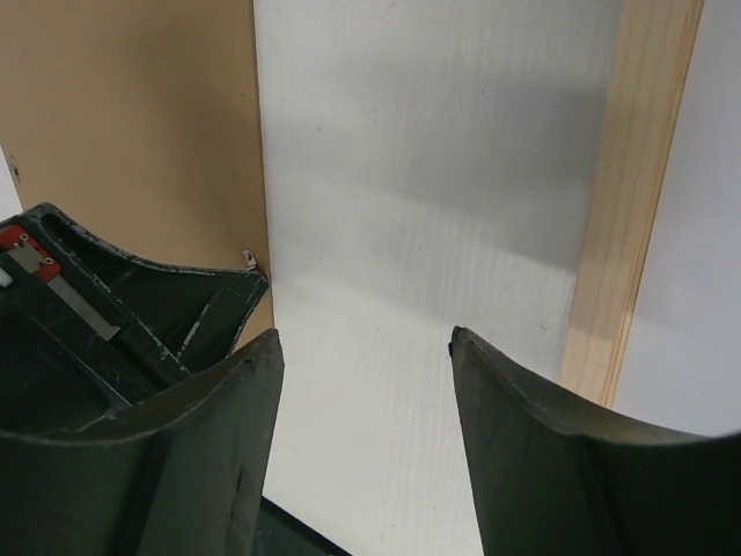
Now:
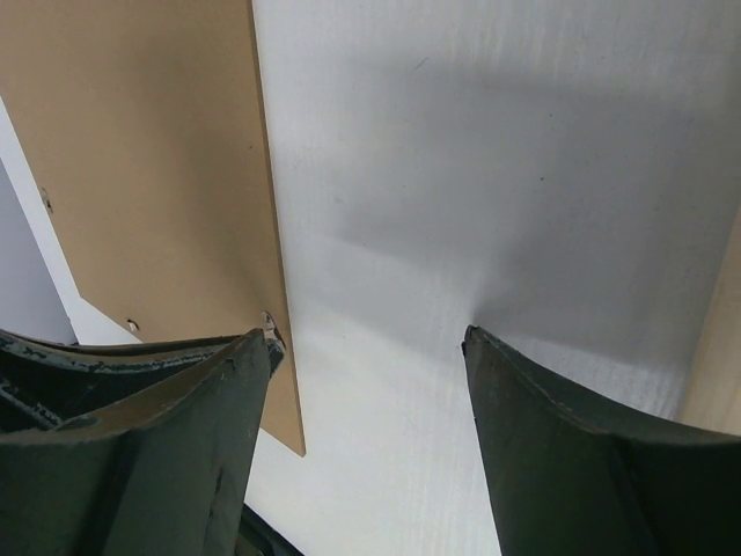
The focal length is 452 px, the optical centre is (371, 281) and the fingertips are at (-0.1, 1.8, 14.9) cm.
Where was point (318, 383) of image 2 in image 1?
[295, 312]
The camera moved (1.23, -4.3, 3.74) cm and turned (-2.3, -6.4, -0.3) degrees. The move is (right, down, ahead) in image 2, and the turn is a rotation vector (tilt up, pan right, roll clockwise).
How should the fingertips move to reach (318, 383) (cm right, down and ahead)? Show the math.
In image 1: (295, 312)
Lens distortion: small
With the camera's turn undone = (295, 312) rotated by (2.3, 6.4, 0.3) degrees = (346, 293)
Disparity in y = 293 - 383 = -90 px
Pixels from centre = 293 - 281 = 12 px
Depth = (focal length * move down - pixels from centre * move ahead) / disparity = (452 * (-4.3) - 12 * 3.74) / (-90) = (-1943.6 - 44.88) / (-90) = -1988.48 / (-90) = 22.1 cm
Right of the camera = (x - centre x) * depth / focal length = (318 - 371) * 22.1 / 452 = -2.6 cm
Down from the camera = (y - centre y) * depth / focal length = (383 - 281) * 22.1 / 452 = 5.0 cm
Offset = (right, down, depth) - fingertips = (-2.6, 5.0, 22.1) - (-0.1, 1.8, 14.9) = (-2.5, 3.2, 7.2) cm
Is that point where the fingertips would close? no
